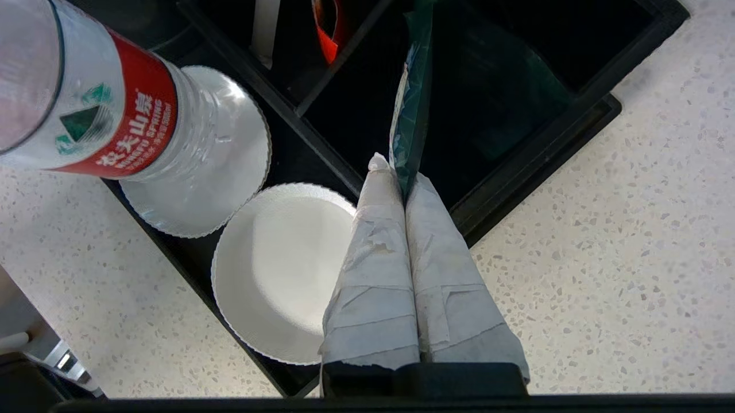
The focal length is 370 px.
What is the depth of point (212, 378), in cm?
23.8
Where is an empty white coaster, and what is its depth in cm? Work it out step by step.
Pixel: (275, 270)
Edge pixels: (256, 351), (297, 183)
Apparent size = √((297 − 256)² + (351 − 183)²) = 173 px
Actual size ≈ 10.0 cm
Distance = focal length × actual size / apparent size = 370 × 10.0 / 173 = 21.4 cm
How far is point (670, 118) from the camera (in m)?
0.205
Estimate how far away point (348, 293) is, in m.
0.078
